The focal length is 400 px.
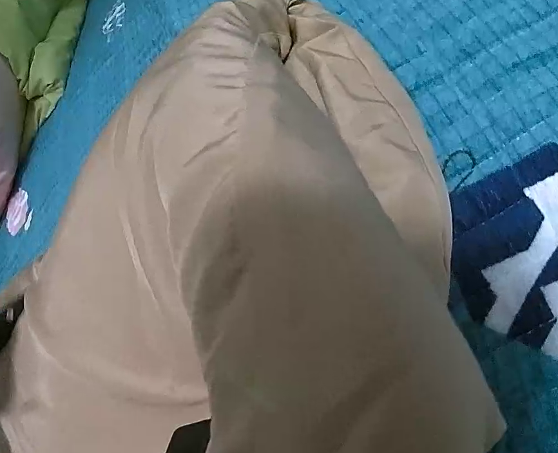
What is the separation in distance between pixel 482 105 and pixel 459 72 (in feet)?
0.060

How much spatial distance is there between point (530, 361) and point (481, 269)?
0.105 feet

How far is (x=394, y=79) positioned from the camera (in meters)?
0.137

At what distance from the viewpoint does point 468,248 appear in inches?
4.54

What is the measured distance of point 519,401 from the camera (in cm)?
9.3

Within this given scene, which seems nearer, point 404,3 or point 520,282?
point 520,282

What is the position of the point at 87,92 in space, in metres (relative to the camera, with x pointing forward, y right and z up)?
(0.377, -0.201, 0.151)

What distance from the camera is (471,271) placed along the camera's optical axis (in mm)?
113

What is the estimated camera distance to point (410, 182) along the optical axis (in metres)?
0.114

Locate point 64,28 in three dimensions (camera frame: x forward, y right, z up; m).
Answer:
(0.431, -0.279, 0.280)

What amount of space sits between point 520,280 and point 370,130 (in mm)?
67

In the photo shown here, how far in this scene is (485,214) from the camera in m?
0.115

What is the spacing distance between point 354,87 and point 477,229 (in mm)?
65

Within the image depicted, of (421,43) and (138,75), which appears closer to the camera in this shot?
(421,43)

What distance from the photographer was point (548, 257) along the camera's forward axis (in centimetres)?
10.0

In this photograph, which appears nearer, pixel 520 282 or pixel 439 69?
pixel 520 282

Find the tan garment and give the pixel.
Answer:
(308, 295)

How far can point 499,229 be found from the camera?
0.364 feet
